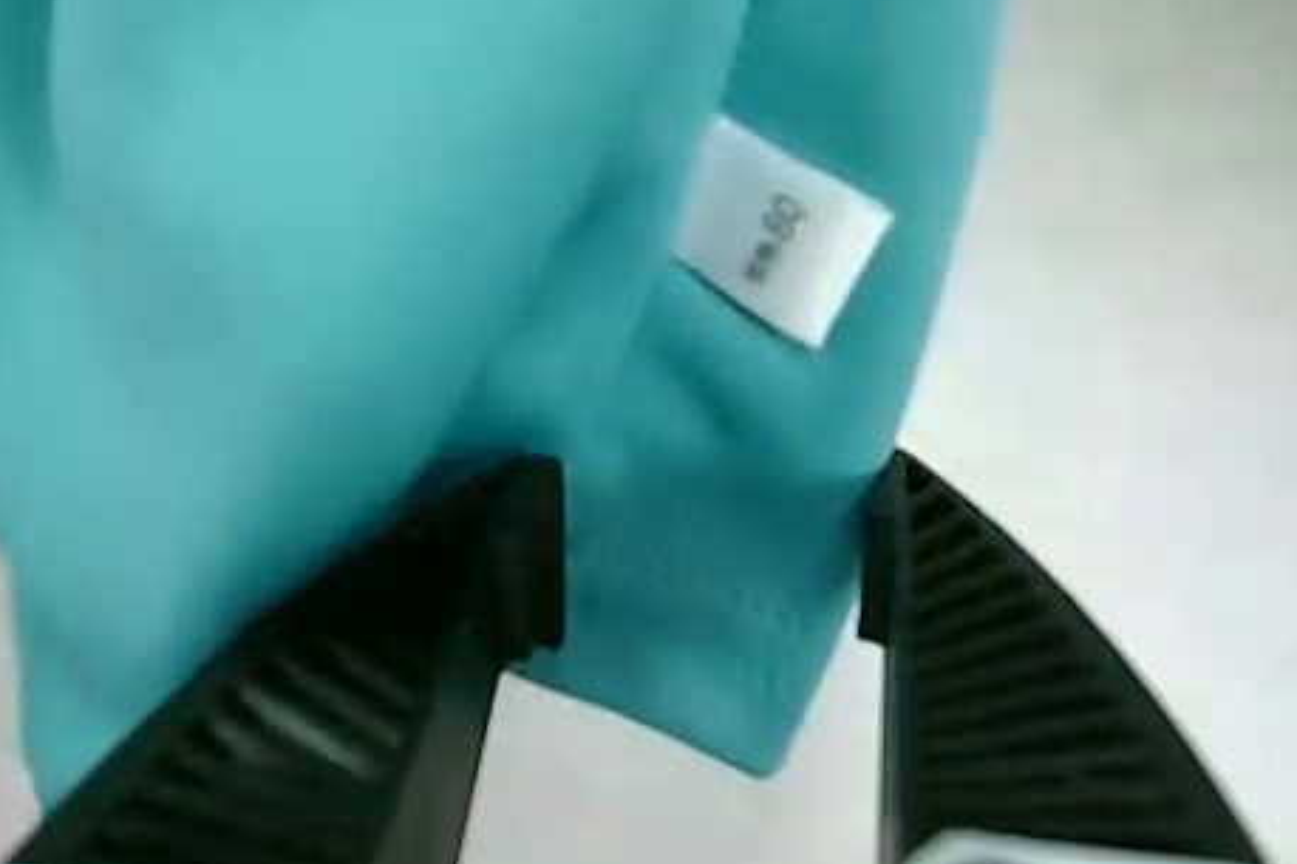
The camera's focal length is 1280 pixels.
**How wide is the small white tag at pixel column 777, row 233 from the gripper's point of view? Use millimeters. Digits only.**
20

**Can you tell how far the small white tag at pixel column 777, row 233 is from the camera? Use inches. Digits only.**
5.2

